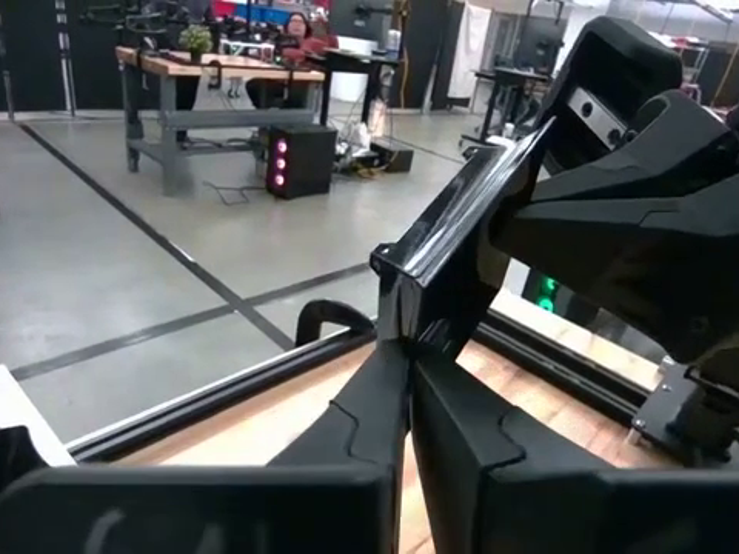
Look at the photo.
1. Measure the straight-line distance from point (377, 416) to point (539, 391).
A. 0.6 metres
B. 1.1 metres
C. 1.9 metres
A
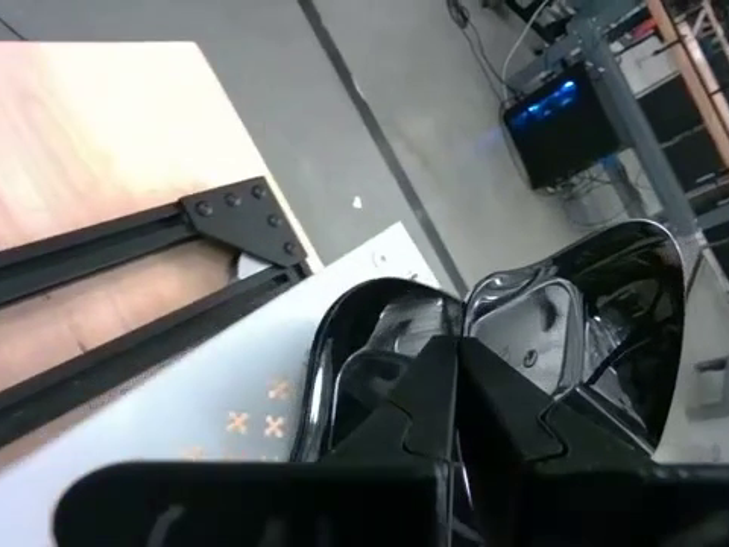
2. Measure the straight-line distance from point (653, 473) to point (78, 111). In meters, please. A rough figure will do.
0.3 metres.
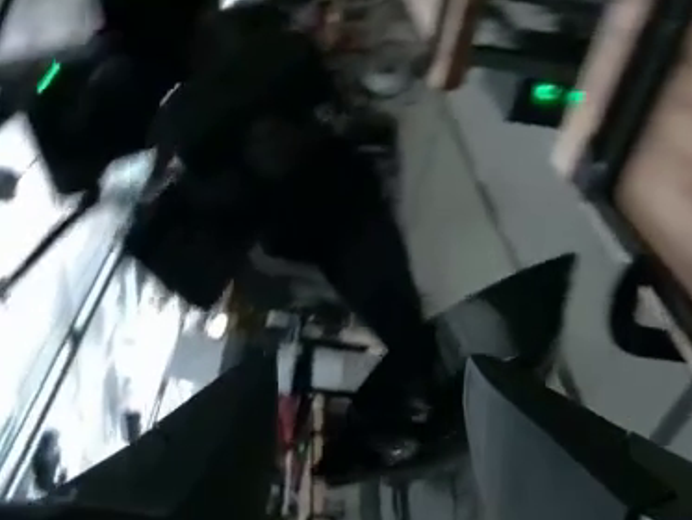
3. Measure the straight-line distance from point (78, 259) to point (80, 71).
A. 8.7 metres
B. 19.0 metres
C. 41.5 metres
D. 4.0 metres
D
